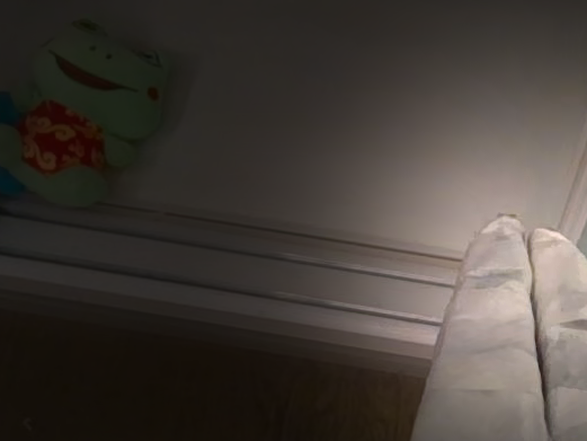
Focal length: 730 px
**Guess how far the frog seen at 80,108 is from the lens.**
0.787 meters

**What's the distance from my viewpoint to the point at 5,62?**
0.922 meters

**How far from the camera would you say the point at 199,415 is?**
0.775 meters

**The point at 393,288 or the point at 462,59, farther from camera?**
the point at 462,59

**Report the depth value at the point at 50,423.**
0.793 meters

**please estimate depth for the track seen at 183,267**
0.781 meters

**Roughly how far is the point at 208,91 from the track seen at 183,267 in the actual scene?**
0.213 meters

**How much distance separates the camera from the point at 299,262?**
0.765 meters

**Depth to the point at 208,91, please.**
0.869 meters

